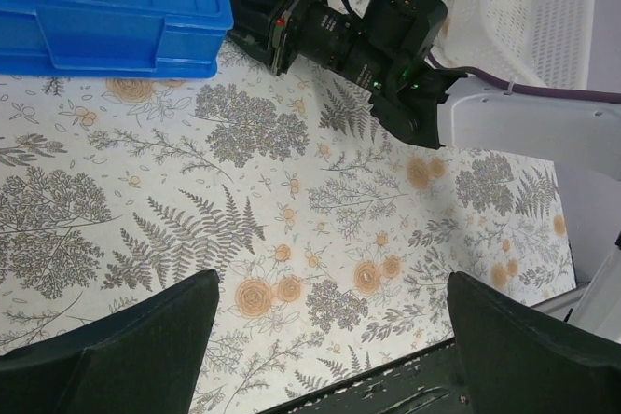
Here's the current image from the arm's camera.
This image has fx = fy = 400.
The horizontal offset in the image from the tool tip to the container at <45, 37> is 0.21 m to the left.
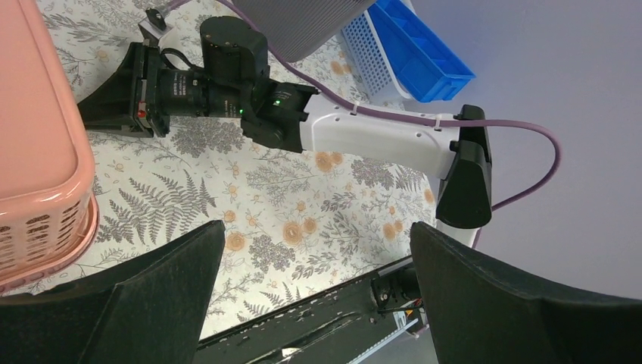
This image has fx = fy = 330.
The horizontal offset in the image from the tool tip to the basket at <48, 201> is 0.19 m to the left.
